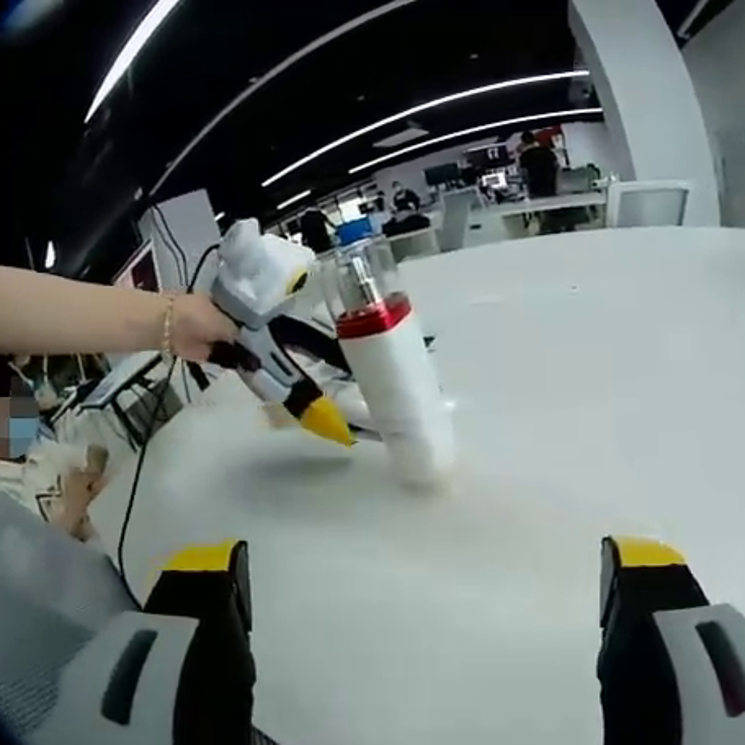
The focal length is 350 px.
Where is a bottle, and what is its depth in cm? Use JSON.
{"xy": [376, 324], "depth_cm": 18.0}
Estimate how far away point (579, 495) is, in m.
0.193
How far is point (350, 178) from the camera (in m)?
4.986
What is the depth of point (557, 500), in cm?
19.6
